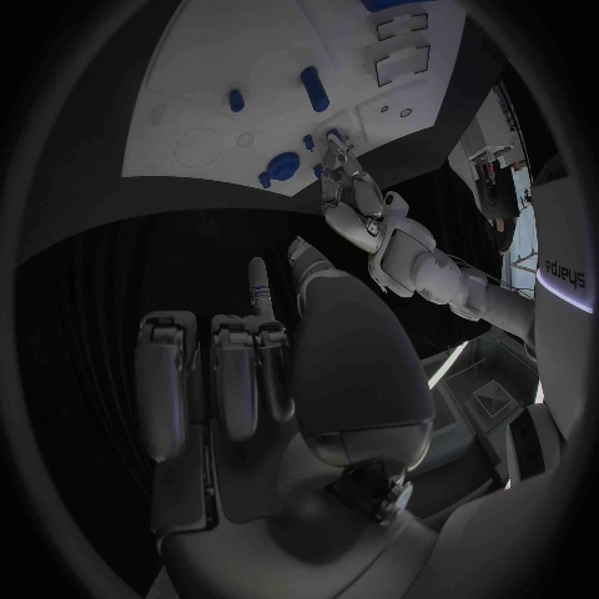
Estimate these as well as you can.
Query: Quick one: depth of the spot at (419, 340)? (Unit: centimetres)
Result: 105.1
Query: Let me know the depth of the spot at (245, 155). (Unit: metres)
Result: 0.212
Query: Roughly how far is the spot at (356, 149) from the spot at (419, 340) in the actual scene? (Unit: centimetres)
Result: 122.1
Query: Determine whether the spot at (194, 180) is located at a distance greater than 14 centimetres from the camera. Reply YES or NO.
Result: YES.
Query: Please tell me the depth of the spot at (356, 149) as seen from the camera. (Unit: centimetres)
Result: 28.0
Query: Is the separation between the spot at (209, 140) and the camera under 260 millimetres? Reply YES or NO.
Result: YES.
